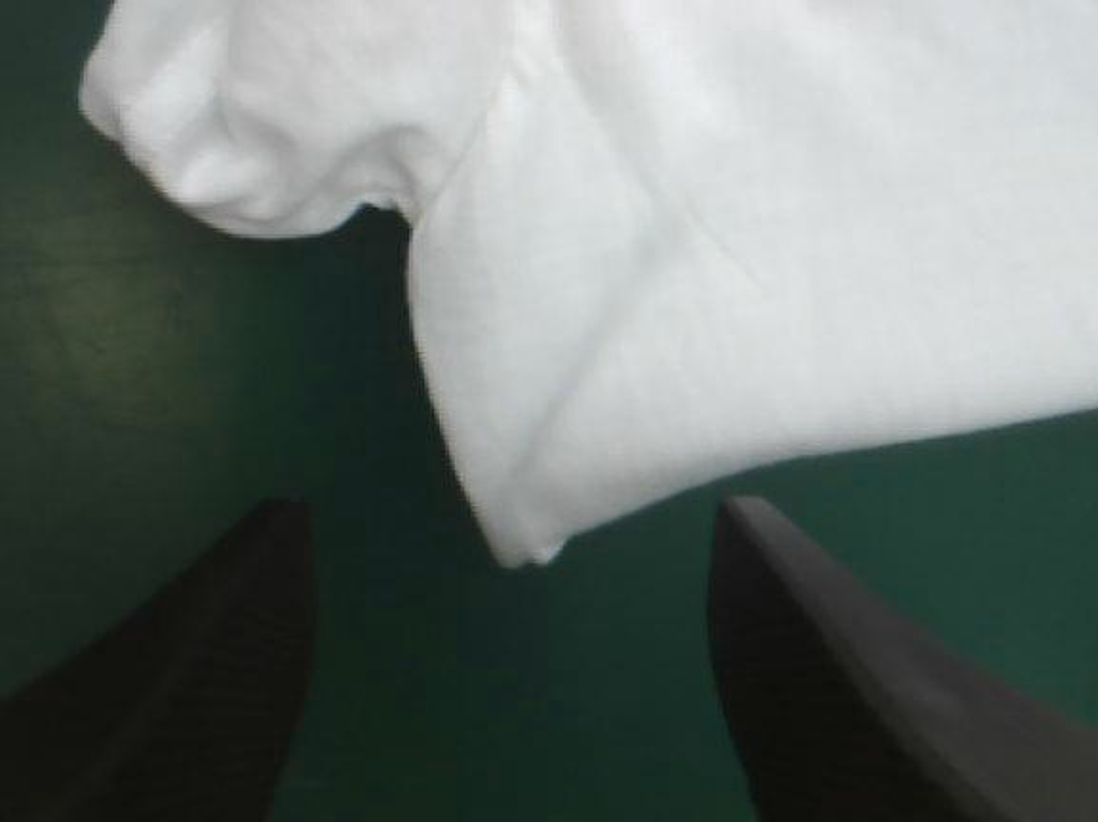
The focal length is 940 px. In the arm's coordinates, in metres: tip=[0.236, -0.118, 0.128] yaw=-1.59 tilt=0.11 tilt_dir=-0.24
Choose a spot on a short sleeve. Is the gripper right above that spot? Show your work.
Short sleeve: pixel (295, 69)
Where the gripper would land: (513, 457)
Error right in the picture ≈ -0.029 m
Error up in the picture ≈ 0.061 m
Picture right, in the arm's axes = (cos(yaw), sin(yaw)) = (cos(-1.59), sin(-1.59)) = (-0.019, -1.000)
Picture up, in the arm's axes = (-sin(yaw), cos(yaw)) = (1.000, -0.019)
Move = error right * picture right + error up * picture up = -0.029 * (-0.019, -1.000) + 0.061 * (1.000, -0.019) = (0.062, 0.028) m
New position = tip + move = (0.236, -0.118) + (0.062, 0.028) = (0.298, -0.090) m
Distance to move = sqrt(0.062^2 + 0.028^2) = 0.068 m
Lined up (within 0.02 m)? 0.068 >= 0.02, so no
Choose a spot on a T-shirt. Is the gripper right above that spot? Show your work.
T-shirt: pixel (756, 185)
Where the gripper would land: (513, 457)
Error right in the picture ≈ 0.041 m
Error up in the picture ≈ 0.041 m
Picture right, in the arm's axes = (cos(yaw), sin(yaw)) = (cos(-1.59), sin(-1.59)) = (-0.019, -1.000)
Picture up, in the arm's axes = (-sin(yaw), cos(yaw)) = (1.000, -0.019)
Move = error right * picture right + error up * picture up = 0.041 * (-0.019, -1.000) + 0.041 * (1.000, -0.019) = (0.040, -0.042) m
New position = tip + move = (0.236, -0.118) + (0.040, -0.042) = (0.276, -0.160) m
Distance to move = sqrt(0.040^2 + (-0.042)^2) = 0.058 m
Lined up (within 0.02 m)? 0.058 >= 0.02, so no
